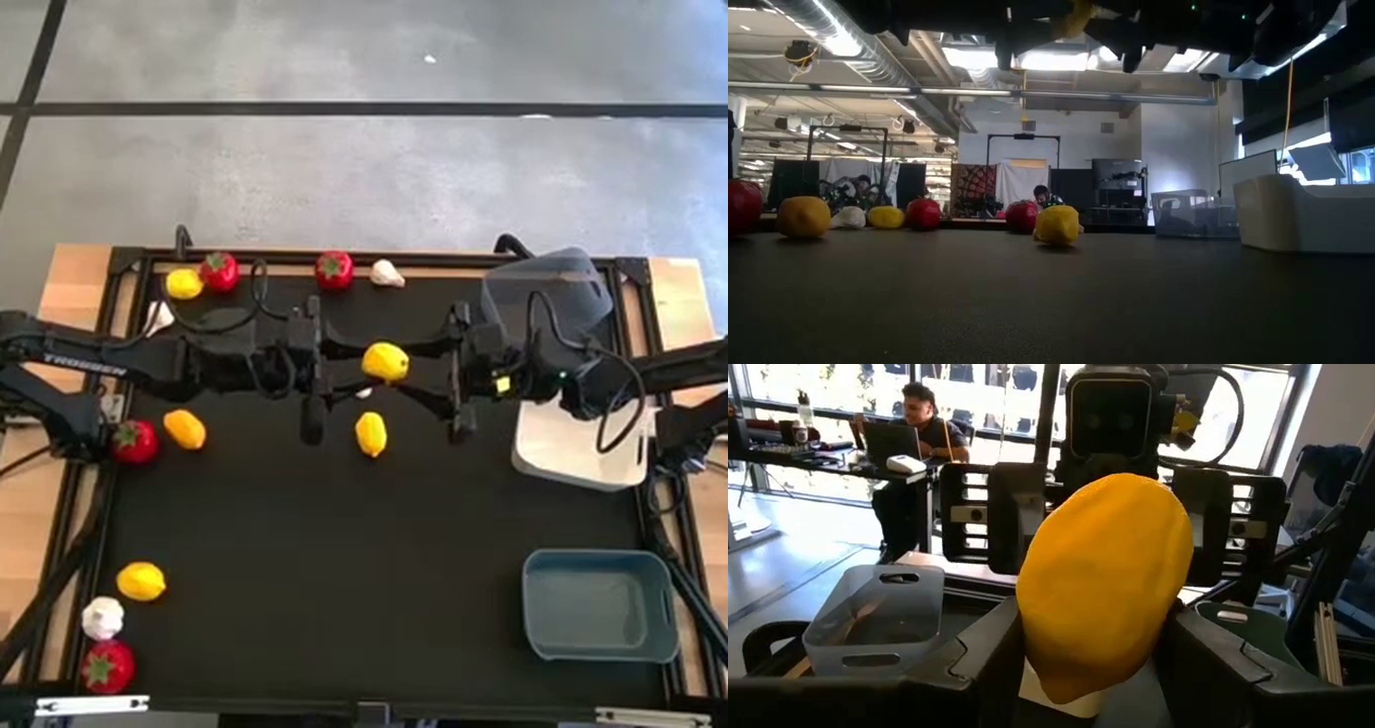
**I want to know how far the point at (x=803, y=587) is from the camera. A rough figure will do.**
207 centimetres.

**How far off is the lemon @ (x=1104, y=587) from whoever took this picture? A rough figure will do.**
9 centimetres.

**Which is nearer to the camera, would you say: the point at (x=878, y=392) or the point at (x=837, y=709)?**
The point at (x=837, y=709).

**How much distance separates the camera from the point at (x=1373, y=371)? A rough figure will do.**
242 centimetres.

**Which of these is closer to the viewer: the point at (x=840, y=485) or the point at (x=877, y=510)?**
The point at (x=877, y=510).

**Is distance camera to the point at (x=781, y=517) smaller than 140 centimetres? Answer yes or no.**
No.

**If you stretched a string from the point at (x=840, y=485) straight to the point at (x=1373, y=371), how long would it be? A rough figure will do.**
427 centimetres.

